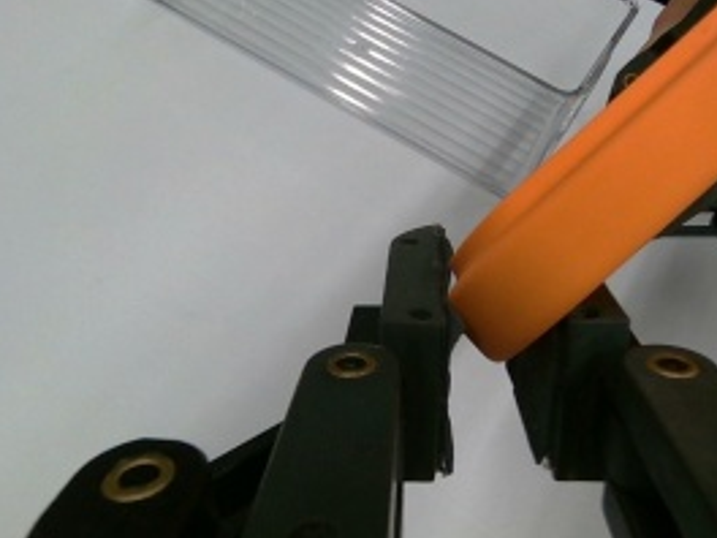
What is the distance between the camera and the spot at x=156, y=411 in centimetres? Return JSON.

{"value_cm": 22.8}

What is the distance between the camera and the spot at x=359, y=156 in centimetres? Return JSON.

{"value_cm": 30.7}

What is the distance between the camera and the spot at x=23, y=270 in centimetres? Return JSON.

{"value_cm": 25.6}

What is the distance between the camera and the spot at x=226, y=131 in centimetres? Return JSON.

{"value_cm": 30.7}

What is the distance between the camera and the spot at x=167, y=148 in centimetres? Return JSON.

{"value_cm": 29.8}

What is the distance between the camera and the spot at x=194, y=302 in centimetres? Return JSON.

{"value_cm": 25.4}

